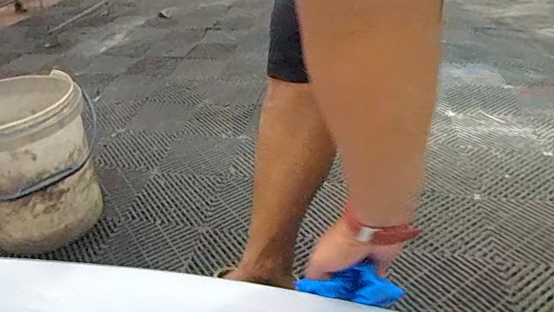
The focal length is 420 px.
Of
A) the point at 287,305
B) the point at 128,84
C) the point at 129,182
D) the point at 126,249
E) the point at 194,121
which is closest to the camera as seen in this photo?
the point at 287,305

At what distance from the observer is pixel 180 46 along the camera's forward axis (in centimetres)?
201.3

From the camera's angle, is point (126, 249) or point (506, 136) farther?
point (506, 136)

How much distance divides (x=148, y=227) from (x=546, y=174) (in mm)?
962

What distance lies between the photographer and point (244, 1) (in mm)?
2588

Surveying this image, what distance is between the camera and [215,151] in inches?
47.71

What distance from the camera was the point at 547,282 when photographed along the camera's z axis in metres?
0.818

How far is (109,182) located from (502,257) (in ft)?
3.015

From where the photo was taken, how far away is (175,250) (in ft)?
2.917

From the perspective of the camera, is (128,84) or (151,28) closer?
(128,84)

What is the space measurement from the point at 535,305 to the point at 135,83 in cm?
144.6

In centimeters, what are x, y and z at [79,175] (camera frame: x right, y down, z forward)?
(-41.8, 4.0, 85.6)

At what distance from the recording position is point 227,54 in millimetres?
1834

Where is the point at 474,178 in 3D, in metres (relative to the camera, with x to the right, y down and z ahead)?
(0.478, 0.057, 1.075)

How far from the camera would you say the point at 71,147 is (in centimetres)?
81.2

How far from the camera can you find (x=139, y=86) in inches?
64.24

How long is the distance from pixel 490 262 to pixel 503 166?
350 mm

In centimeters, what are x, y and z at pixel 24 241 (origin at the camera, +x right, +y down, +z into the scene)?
(-52.9, 17.8, 82.9)

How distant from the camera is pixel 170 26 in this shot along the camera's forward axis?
2.243m

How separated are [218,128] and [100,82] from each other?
2.066 ft

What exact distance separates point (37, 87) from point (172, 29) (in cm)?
136.8

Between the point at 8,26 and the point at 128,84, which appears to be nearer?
the point at 128,84

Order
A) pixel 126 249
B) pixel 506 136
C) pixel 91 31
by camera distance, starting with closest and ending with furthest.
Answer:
pixel 126 249 → pixel 506 136 → pixel 91 31
